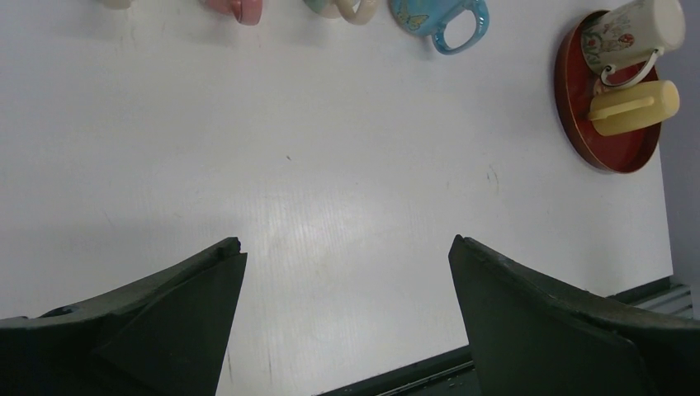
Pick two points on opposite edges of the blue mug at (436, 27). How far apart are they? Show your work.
Physical span ≈ 11.2 cm
Opposite edges: (402, 27), (487, 27)
Span in the image = 487 - 402 = 85 px
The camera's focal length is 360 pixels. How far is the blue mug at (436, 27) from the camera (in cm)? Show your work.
Distance from the camera = focal length * physical span / span in the image = 360 * 11.2 / 85 = 47.4 cm
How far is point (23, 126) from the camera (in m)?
0.310
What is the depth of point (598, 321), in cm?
6.4
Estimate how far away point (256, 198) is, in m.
0.390
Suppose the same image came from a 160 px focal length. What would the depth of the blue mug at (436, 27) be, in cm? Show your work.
Distance from the camera = focal length * physical span / span in the image = 160 * 11.2 / 85 = 21.1 cm
